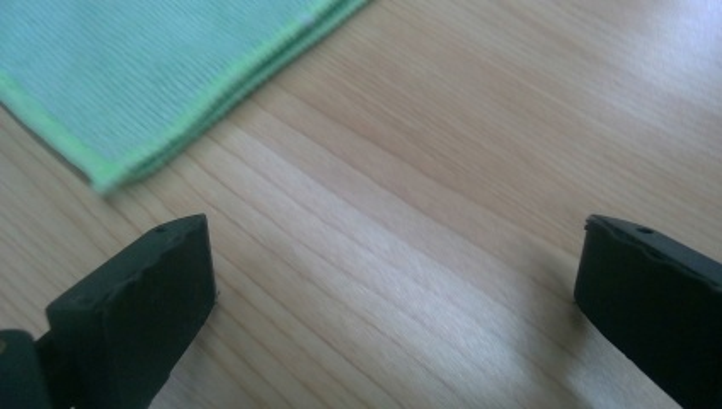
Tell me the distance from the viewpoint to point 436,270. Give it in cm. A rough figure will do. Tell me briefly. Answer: About 10 cm.
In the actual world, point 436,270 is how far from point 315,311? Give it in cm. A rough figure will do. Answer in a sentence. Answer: It comes to 3 cm.
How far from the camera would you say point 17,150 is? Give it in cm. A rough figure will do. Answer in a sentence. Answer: It's 12 cm away.
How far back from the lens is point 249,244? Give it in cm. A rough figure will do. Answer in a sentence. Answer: It's 11 cm away.
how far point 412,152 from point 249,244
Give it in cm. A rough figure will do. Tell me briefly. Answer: Close to 6 cm.
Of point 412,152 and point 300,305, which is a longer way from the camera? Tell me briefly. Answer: Looks like point 412,152.
